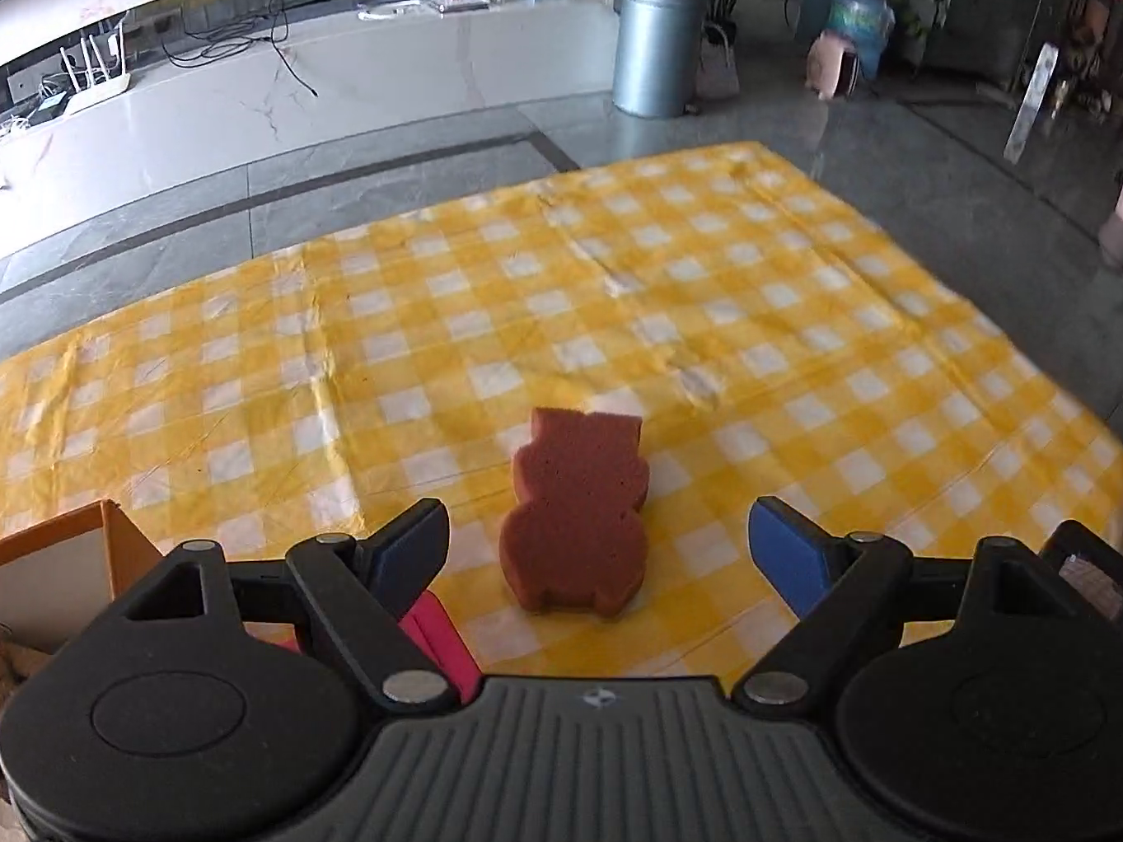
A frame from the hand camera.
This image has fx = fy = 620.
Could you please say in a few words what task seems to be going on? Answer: Picking up an object
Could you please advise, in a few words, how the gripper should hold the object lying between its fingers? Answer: Gently, by its narrow middle
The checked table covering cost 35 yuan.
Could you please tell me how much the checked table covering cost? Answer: The checked table covering cost 35 yuan.
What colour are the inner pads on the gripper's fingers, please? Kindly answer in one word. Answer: Blue
Find which of the grey bin near column 656, row 45 and the item near column 307, row 50 lies farther from the camera. Answer: the grey bin
